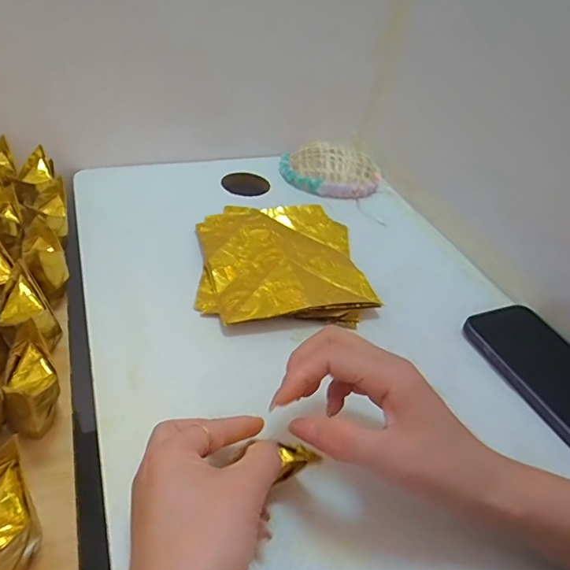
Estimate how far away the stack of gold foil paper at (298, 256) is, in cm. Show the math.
Edges: (194, 304), (381, 302)
Physical size ≈ 17.7 cm
Size in pixels = √((381 − 194)² + (304 − 302)²) = 187 px
Focal length ≈ 460 px
Distance from the camera = focal length × physical size ÷ size in pixels = 460 × 17.7 ÷ 187 = 43.5 cm
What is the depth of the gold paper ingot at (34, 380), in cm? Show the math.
Edges: (34, 322), (14, 432)
Physical size ≈ 7.1 cm
Size in pixels = √((34 − 14)² + (432 − 322)²) = 112 px
Distance from the camera = focal length × physical size ÷ size in pixels = 460 × 7.1 ÷ 112 = 29.2 cm
